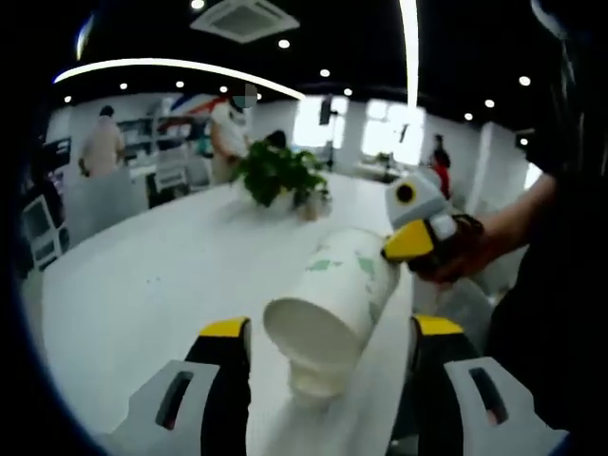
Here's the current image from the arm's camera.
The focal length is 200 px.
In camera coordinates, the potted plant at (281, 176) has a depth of 0.72 meters.
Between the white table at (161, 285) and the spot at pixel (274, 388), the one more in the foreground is the spot at pixel (274, 388).
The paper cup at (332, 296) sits 0.09 meters from the camera.
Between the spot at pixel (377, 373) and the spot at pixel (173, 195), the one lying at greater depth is the spot at pixel (173, 195).
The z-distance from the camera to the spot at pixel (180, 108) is 3.33 meters.
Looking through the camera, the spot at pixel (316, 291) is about 0.09 meters away.
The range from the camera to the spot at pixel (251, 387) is 0.23 meters.
